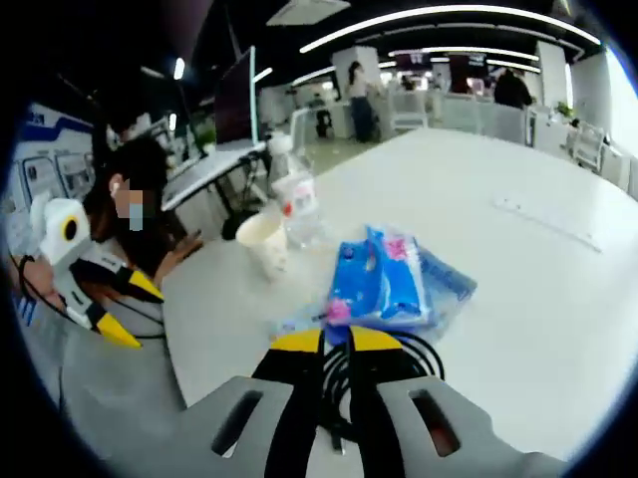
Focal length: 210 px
Input: The tissue pack located at <384, 284> is how far from the camera? Answer in a sentence.
Output: From the viewpoint of this photo, the tissue pack located at <384, 284> is 19.8 cm away.
Input: Tell me the distance from the camera to the surface at <457, 79>. Answer in a sentence.
Output: The distance between the lens and the surface at <457, 79> is 180.6 cm.
Input: What distance separates the tissue pack located at <384, 284> from the surface at <457, 79>? Answer in a sentence.
Output: The tissue pack located at <384, 284> and the surface at <457, 79> sit about 310.3 cm from each other.
Input: Check whether the surface at <307, 91> lies at a greater depth than the surface at <318, 255>.
Output: Yes
